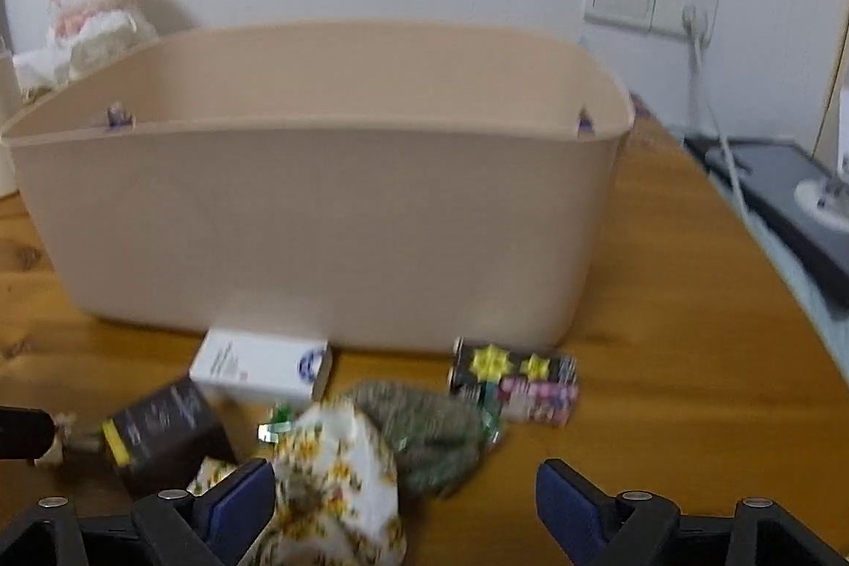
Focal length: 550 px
- If the white box at (250,368) were shoved to the left across the picture, would it head toward the edge or the middle?
- the edge
- Should a claim that the white box at (250,368) takes up more space than the beige plastic bin at (352,184) be corrected?
- yes
- Does dragging the white box at (250,368) rightward take it away from the middle of the image?
- no
- Should a claim that the beige plastic bin at (352,184) takes up more space than the white box at (250,368) be corrected?
- no
